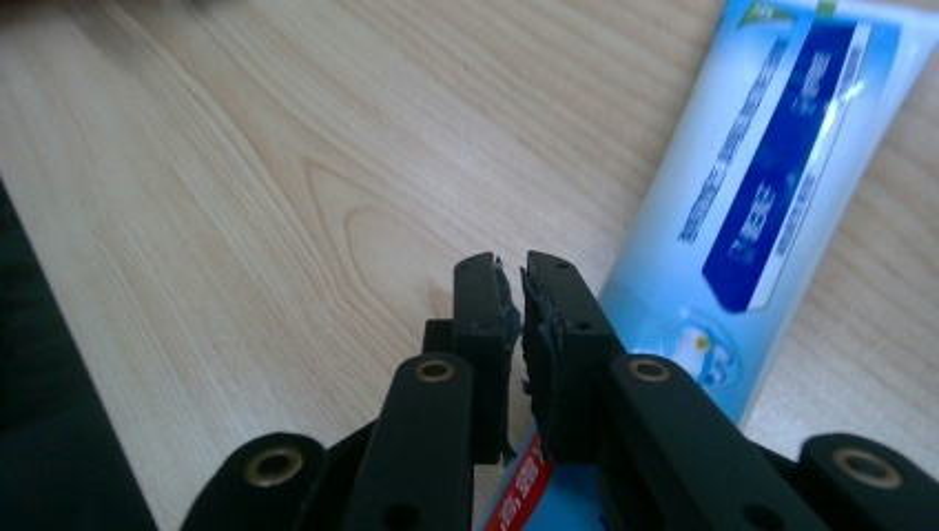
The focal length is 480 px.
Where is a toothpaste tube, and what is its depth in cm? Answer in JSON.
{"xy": [813, 63], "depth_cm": 12.6}
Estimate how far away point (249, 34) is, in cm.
21.0
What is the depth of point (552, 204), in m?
0.149
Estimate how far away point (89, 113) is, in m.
0.210
